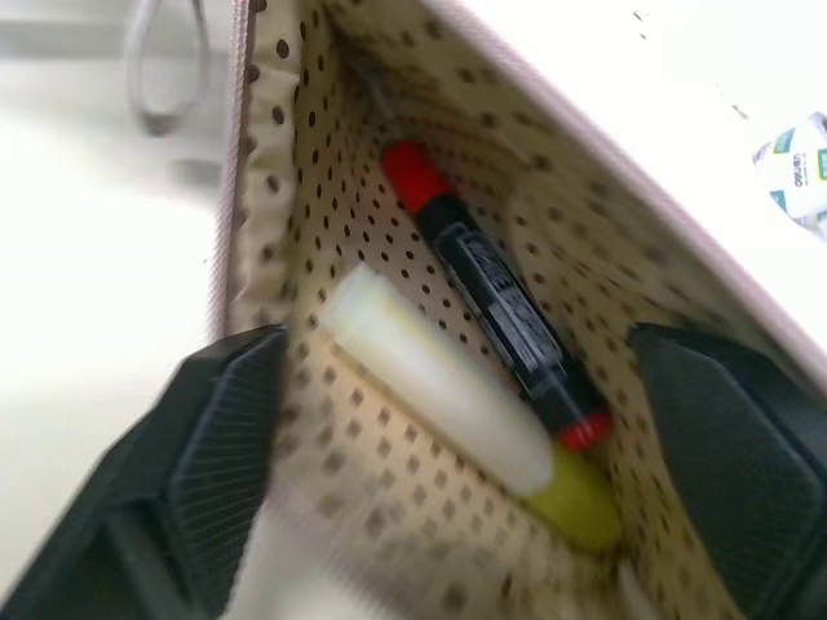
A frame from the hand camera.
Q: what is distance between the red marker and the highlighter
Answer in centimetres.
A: 3.0
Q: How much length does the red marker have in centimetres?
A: 9.9
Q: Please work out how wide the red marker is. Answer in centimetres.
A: 1.5
